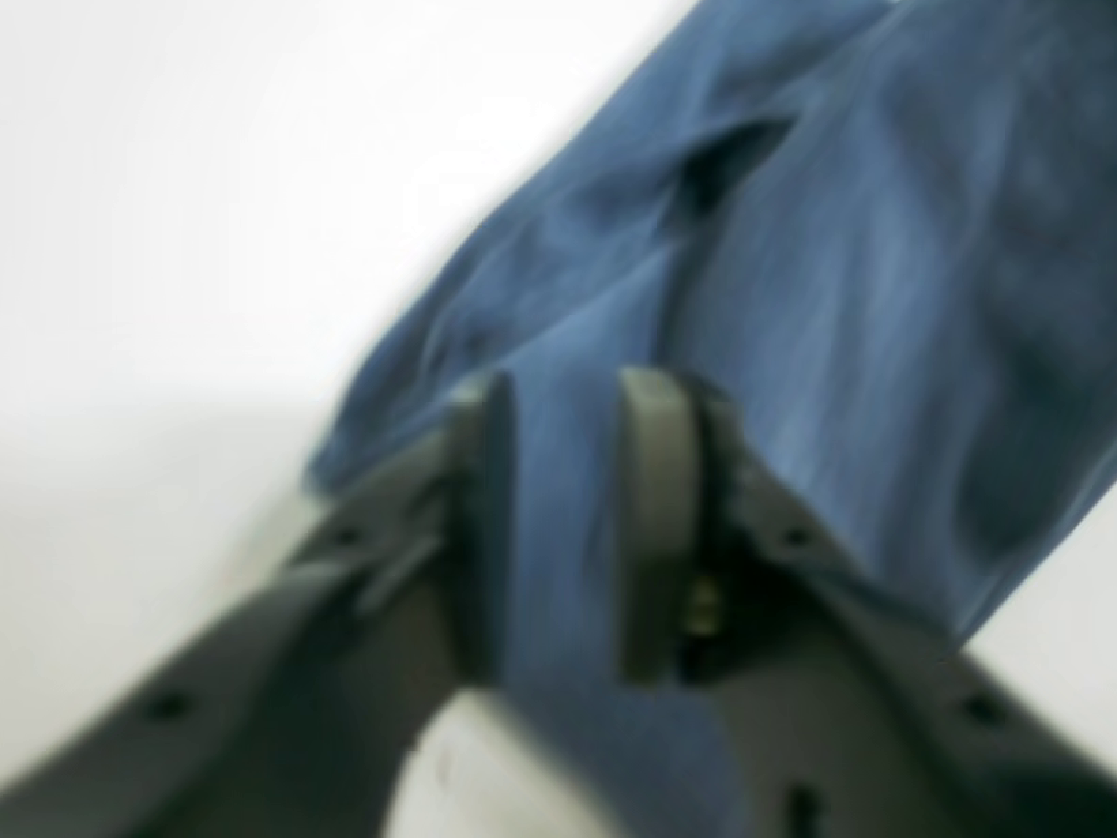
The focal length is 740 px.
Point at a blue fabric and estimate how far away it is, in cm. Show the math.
Location: (941, 213)
Endpoints: (611, 98), (1094, 500)
Size in pixels = √((1094 - 611)² + (500 - 98)²) = 628 px
Physical size ≈ 18.8 cm
Distance = focal length × physical size / size in pixels = 740 × 18.8 / 628 = 22.2 cm
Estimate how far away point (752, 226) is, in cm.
21.6
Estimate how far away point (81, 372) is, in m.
0.203
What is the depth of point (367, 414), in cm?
20.5
